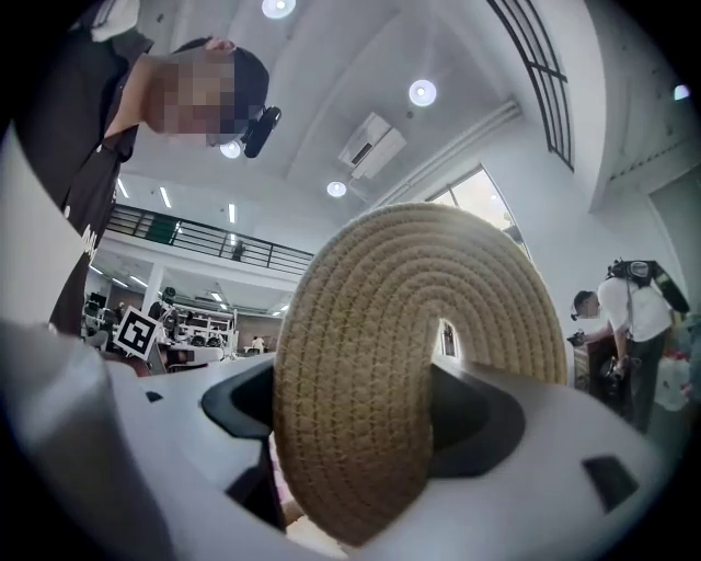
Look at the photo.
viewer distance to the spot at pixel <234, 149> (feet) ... 8.9
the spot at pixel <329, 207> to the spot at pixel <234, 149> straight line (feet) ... 12.1
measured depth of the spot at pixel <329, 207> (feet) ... 19.4
